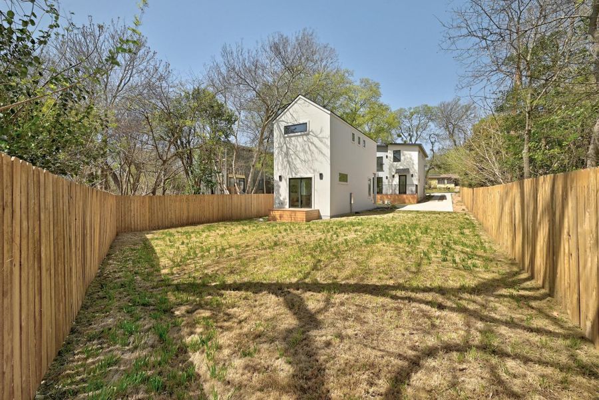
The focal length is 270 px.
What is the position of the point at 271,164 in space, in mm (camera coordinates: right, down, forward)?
(-2999, -3776, 28688)

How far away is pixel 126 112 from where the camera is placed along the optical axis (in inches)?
477

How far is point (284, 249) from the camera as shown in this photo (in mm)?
6516

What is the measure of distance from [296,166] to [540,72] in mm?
10313

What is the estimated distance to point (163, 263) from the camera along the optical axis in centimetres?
568

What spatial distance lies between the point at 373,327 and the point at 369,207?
1696 cm

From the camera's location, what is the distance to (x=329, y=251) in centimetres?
619

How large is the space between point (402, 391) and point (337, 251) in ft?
13.8

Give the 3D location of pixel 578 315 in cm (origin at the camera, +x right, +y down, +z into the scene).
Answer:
(287, 118, 279)

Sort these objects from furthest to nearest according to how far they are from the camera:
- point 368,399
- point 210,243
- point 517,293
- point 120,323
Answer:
1. point 210,243
2. point 517,293
3. point 120,323
4. point 368,399

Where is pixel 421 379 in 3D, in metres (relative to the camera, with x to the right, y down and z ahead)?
(0.97, 1.42, 2.15)

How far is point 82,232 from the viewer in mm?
3779

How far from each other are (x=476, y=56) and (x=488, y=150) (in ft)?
28.6

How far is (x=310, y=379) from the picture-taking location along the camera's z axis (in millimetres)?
2186

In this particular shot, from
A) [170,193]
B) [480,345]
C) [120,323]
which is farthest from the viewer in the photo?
[170,193]

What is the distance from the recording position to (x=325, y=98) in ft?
82.1

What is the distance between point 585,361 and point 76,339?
4761mm

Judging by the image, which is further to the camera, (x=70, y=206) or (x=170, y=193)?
(x=170, y=193)

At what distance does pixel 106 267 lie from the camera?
546cm

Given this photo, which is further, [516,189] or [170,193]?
[170,193]

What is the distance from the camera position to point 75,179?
8344 mm

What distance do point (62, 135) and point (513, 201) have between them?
857cm

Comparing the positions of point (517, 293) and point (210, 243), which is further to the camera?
point (210, 243)
